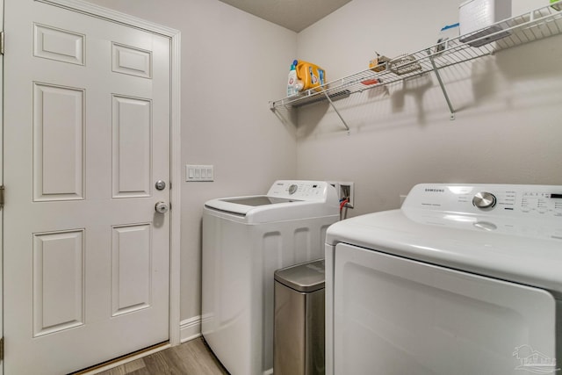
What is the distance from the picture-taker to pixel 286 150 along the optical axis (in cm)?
229

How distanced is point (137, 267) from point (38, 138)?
34.2 inches

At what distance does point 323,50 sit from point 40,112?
1.88 meters

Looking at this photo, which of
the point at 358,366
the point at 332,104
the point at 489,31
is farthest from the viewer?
the point at 332,104

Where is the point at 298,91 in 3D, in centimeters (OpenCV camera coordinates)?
(12, -69, 191)

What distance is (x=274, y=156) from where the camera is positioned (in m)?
2.21

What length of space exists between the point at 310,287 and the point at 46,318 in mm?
1406

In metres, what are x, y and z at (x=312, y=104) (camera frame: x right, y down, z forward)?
(0.26, -0.69, 2.20)

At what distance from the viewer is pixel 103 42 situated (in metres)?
1.50

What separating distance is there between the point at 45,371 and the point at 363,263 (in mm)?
1769

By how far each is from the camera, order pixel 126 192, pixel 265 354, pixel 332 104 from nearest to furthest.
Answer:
pixel 265 354 → pixel 126 192 → pixel 332 104

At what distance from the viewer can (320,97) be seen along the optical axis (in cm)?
204

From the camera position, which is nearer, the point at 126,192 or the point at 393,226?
the point at 393,226

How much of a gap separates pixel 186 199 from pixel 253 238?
29.2 inches

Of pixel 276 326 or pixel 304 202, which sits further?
pixel 304 202

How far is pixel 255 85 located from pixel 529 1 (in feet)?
5.24

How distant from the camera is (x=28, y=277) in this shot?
1.34m

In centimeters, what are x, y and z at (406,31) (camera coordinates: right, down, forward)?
(74, -93, 156)

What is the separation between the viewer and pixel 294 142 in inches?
92.9

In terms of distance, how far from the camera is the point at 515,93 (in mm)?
1188

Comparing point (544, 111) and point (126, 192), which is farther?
point (126, 192)

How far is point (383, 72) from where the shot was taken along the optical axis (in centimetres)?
149

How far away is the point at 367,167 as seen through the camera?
1782 millimetres
